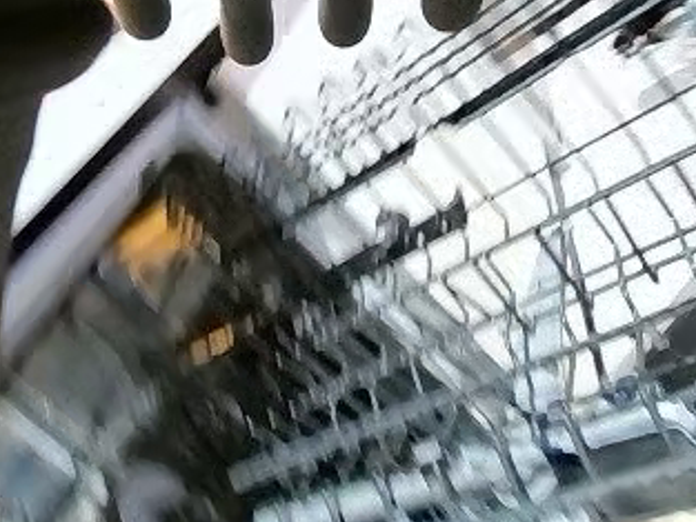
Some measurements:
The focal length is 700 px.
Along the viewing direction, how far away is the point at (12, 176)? 74 mm
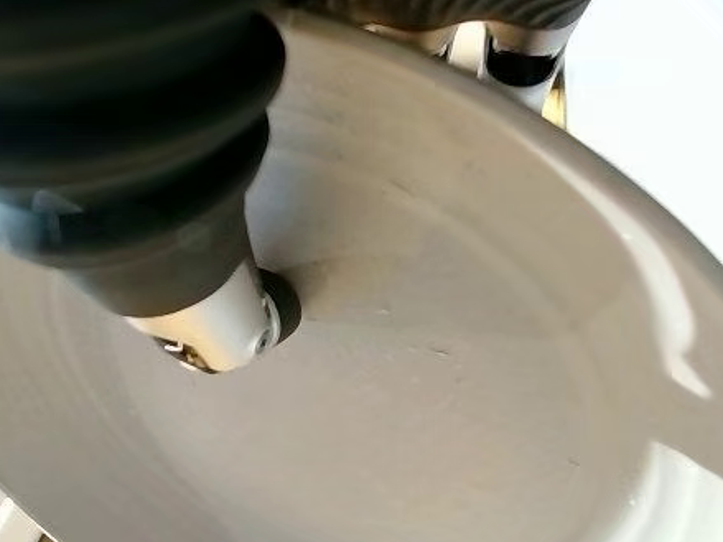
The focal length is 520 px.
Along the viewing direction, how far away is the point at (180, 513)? 189 mm
